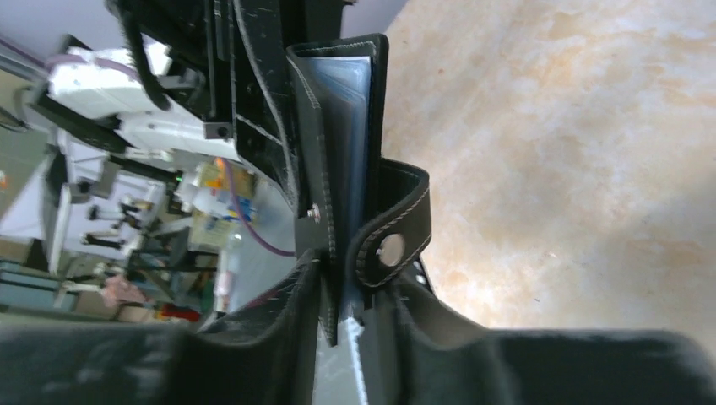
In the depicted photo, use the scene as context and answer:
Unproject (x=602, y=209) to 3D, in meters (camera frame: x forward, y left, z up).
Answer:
(0.259, -0.175, -0.003)

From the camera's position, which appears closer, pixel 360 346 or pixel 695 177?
pixel 695 177

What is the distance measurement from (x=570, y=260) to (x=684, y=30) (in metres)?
0.179

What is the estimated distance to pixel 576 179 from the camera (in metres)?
0.282

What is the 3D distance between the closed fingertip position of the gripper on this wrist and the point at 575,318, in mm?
194

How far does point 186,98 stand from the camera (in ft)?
1.024

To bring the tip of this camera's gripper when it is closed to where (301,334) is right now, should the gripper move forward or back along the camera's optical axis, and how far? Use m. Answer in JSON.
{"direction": "back", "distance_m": 0.060}

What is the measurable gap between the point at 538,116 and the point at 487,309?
0.583 ft

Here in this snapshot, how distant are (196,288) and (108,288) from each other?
0.744 meters

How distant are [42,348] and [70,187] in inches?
35.19

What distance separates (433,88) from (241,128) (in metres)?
0.330

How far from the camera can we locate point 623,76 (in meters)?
0.277

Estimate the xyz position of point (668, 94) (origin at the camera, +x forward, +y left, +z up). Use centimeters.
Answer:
(24.9, -21.4, 7.7)

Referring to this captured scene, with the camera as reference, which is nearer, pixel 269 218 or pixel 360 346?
pixel 360 346

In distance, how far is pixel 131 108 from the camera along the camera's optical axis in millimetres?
395

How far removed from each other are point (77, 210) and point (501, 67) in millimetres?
4012

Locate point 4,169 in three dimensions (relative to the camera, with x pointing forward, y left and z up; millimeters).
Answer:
(2646, 2591, 263)

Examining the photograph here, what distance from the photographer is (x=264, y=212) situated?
32.04 inches

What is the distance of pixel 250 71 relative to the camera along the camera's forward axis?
189 millimetres

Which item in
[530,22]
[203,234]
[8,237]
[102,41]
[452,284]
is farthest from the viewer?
[8,237]

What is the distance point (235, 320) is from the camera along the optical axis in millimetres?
77

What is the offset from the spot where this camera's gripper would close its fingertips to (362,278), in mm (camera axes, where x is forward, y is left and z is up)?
(-46, -5, 0)

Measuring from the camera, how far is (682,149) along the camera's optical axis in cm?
23.2

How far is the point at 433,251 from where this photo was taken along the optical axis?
379 millimetres

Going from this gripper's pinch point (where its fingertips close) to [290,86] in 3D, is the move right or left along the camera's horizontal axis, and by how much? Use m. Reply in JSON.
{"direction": "left", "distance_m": 0.026}

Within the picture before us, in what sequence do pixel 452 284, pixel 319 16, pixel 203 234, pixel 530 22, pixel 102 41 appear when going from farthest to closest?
pixel 203 234 → pixel 102 41 → pixel 530 22 → pixel 452 284 → pixel 319 16

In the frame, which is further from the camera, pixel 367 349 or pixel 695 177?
pixel 367 349
